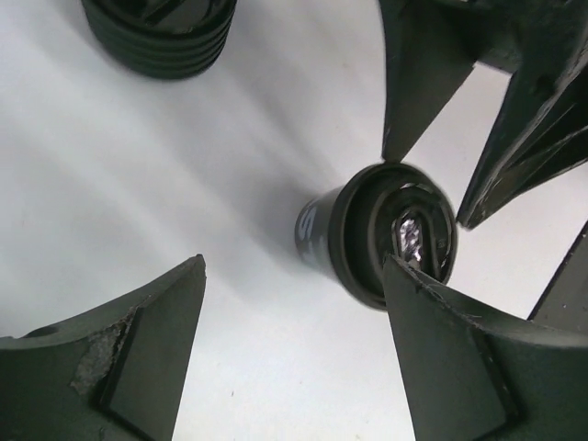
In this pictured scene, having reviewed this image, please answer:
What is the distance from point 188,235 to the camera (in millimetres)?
263

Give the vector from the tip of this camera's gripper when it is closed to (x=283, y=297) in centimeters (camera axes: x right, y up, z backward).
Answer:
(-0.9, -4.1, -13.9)

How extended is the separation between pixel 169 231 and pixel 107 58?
0.126m

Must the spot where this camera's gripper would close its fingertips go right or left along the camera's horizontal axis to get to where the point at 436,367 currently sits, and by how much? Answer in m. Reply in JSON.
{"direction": "right", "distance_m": 0.038}

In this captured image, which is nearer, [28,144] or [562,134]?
[562,134]

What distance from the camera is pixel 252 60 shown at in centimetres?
28.4

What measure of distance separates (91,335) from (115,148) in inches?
8.15

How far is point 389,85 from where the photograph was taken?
0.664ft

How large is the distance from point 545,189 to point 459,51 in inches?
11.25

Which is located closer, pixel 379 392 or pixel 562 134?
pixel 562 134

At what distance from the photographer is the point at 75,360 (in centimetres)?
6.3

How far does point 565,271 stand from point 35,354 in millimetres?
507

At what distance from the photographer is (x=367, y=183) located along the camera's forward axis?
19.9 centimetres

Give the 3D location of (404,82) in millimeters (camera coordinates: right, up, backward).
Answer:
(60, 79, -199)

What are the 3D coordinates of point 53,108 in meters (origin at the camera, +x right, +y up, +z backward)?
(-0.160, 0.075, -0.233)

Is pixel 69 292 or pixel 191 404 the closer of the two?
pixel 69 292

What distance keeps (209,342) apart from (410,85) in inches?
8.66

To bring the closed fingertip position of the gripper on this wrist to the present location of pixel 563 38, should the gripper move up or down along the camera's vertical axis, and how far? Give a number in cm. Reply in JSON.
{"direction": "up", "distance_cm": 7.9}

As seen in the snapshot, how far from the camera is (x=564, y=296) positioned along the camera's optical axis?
0.413 metres

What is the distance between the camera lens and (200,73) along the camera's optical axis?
262 mm

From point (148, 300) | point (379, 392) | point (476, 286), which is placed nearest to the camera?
point (148, 300)

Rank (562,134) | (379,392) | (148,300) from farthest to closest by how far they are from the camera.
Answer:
(379,392) > (562,134) > (148,300)

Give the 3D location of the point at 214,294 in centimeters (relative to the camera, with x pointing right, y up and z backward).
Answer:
(-6.2, -5.3, -26.8)

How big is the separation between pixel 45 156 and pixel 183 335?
0.185 metres

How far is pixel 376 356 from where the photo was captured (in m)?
0.319

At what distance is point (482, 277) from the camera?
1.209ft

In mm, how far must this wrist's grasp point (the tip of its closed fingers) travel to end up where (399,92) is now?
120
